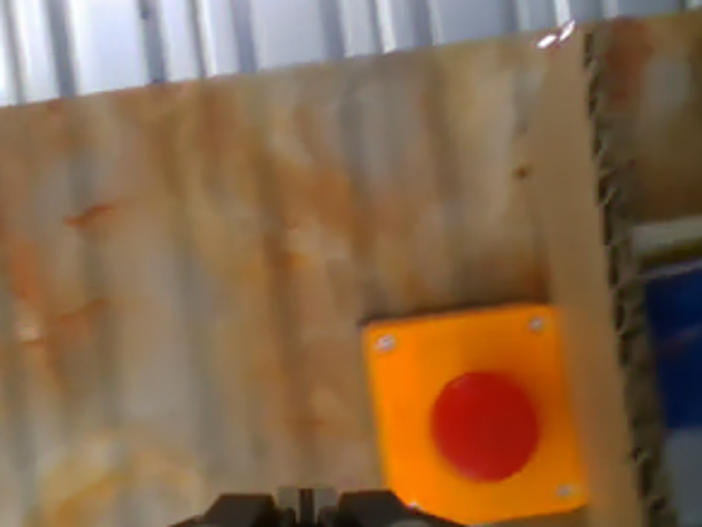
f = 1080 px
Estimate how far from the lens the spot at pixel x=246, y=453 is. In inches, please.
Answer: about 18.7 inches
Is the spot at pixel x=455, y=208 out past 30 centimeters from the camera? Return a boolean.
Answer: true
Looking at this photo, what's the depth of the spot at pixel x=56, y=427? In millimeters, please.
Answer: about 470 millimeters
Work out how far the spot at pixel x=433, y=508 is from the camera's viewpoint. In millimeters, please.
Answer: about 417 millimeters
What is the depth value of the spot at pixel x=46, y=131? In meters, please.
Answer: about 0.466 meters
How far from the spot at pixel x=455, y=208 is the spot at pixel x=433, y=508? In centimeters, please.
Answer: about 13.3 centimeters
